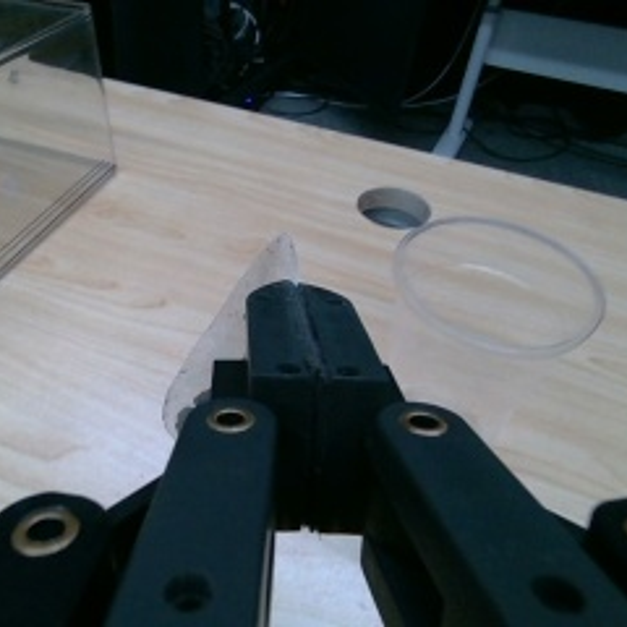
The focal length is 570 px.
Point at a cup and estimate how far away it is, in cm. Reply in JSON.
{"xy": [500, 306], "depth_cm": 22.0}
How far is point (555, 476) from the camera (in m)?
0.246
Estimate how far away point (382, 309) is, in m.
0.317
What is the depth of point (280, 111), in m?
1.834
